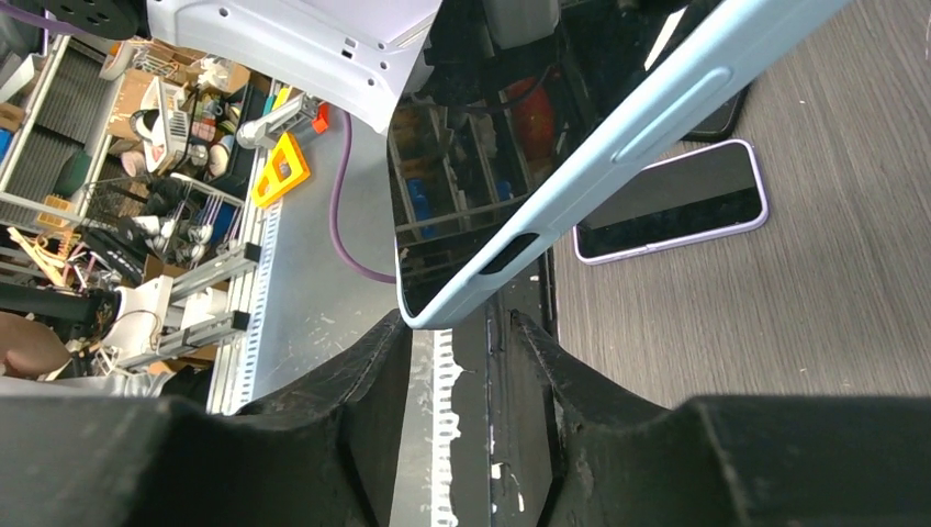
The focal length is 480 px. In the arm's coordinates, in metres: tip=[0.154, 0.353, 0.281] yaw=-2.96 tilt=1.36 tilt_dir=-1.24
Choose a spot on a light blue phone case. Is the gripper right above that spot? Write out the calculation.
Light blue phone case: at (751, 30)
Spot straight below the gripper: (670, 411)
Offset right in the picture ≈ 0.089 m
Offset up in the picture ≈ -0.004 m
Picture right, in the arm's axes = (cos(yaw), sin(yaw)) = (cos(-2.96), sin(-2.96)) = (-0.984, -0.181)
Picture up, in the arm's axes = (-sin(yaw), cos(yaw)) = (0.181, -0.984)
Move = offset right × picture right + offset up × picture up = 0.089 × (-0.984, -0.181) + (-0.004) × (0.181, -0.984) = (-0.088, -0.012) m
Target = tip + move = (0.154, 0.353) + (-0.088, -0.012) = (0.066, 0.341) m
Length of the move = √((-0.088)² + (-0.012)²) = 0.089 m
Lined up (within 0.02 m)? 0.089 ≥ 0.02, so no
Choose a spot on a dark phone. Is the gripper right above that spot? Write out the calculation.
Dark phone: at (713, 131)
Spot straight below the gripper: (670, 411)
Offset right in the picture ≈ 0.075 m
Offset up in the picture ≈ 0.213 m
Picture right, in the arm's axes = (cos(yaw), sin(yaw)) = (cos(-2.96), sin(-2.96)) = (-0.984, -0.181)
Picture up, in the arm's axes = (-sin(yaw), cos(yaw)) = (0.181, -0.984)
Move = offset right × picture right + offset up × picture up = 0.075 × (-0.984, -0.181) + 0.213 × (0.181, -0.984) = (-0.035, -0.223) m
Target = tip + move = (0.154, 0.353) + (-0.035, -0.223) = (0.119, 0.130) m
Length of the move = √((-0.035)² + (-0.223)²) = 0.226 m
Lined up (within 0.02 m)? 0.226 ≥ 0.02, so no
